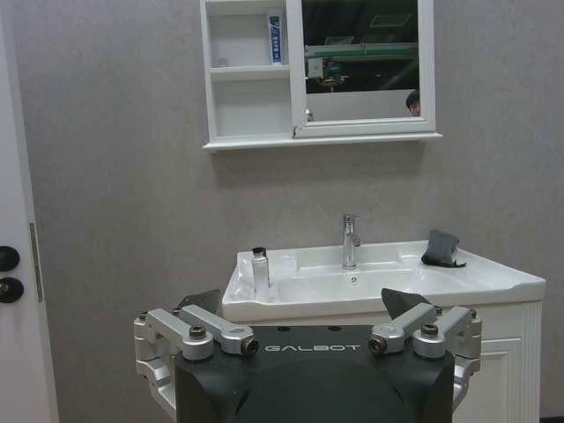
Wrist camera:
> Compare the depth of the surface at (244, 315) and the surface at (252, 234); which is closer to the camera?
surface at (244, 315)
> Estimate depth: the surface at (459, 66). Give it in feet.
4.1
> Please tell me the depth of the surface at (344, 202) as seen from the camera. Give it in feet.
4.2
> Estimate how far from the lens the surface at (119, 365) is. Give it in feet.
4.3
